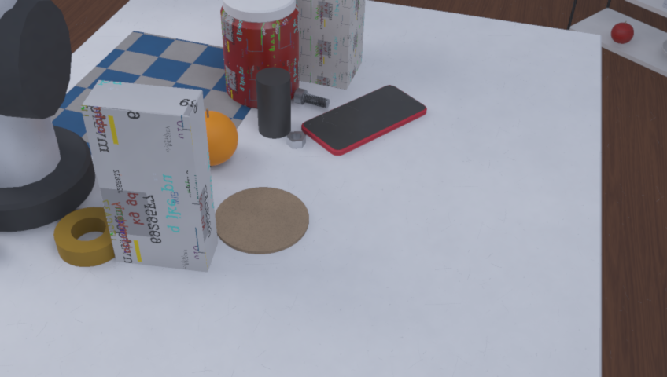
distance camera the cylinder seen at <274, 102>
Answer in centimetres. Just the number.
81.6
distance camera the bolt seen at <309, 98>
Answer in centimetres. Just the number.
89.0
distance camera the nut seen at <296, 140>
Answer in centimetres. Just the number.
83.0
distance camera the point at <550, 364>
Answer in centimetres. Just the number.
62.1
